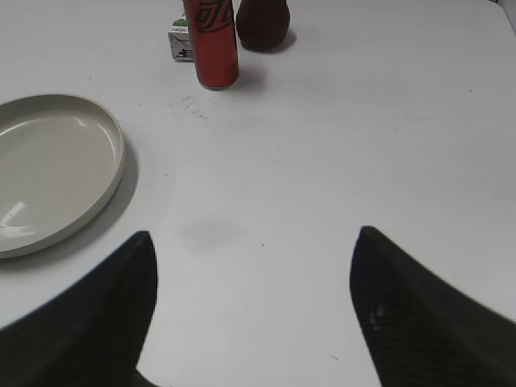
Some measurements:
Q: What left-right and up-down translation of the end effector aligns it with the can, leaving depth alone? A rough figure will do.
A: Roughly 41 millimetres to the left and 54 millimetres up.
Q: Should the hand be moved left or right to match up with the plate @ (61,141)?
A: Pretty sure it's left.
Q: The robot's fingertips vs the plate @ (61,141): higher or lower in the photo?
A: In the photo, the robot's fingertips appear lower than the plate @ (61,141).
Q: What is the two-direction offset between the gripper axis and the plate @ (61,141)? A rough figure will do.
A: To line the gripper up with the plate @ (61,141) in its own frame, it should move 213 millimetres to the left and 74 millimetres down.
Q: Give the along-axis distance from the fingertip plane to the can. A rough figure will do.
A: 359 millimetres in the pointing direction.
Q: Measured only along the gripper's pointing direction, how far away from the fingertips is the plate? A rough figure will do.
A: The plate: 333 millimetres.
